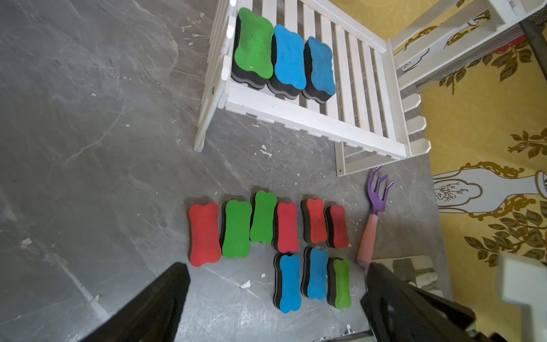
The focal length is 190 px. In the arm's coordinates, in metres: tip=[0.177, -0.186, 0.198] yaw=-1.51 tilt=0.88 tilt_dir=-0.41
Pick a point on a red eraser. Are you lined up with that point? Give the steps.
Red eraser: pixel (206, 252)
Spot straight below the gripper: (208, 246)
Error right in the picture ≈ -0.001 m
Error up in the picture ≈ -0.007 m
Picture right, in the arm's axes = (cos(yaw), sin(yaw)) = (cos(-1.51), sin(-1.51)) = (0.061, -0.998)
Picture up, in the arm's axes = (-sin(yaw), cos(yaw)) = (0.998, 0.061)
Move = error right × picture right + error up × picture up = -0.001 × (0.061, -0.998) + (-0.007) × (0.998, 0.061) = (-0.007, 0.001) m
Goal = tip + move = (0.177, -0.186) + (-0.007, 0.001) = (0.170, -0.185) m
Distance to move = √((-0.007)² + 0.001²) = 0.007 m
Lined up (within 0.02 m)? 0.007 < 0.02, so yes
